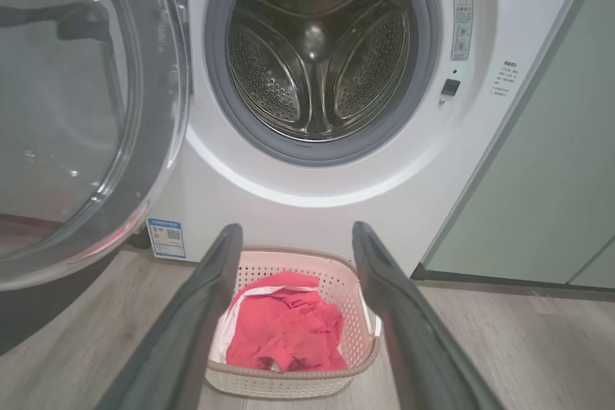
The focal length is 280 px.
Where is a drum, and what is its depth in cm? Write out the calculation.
Location: (316, 69)
Edge pixels: (230, 70), (404, 70)
Apparent size = 404 − 230 = 174 px
Real size ≈ 27.1 cm
Distance from the camera = focal length × real size ÷ apparent size = 280 × 27.1 ÷ 174 = 43.6 cm
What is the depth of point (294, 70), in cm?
44.2
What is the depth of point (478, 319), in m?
0.709
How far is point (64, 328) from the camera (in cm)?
53.1
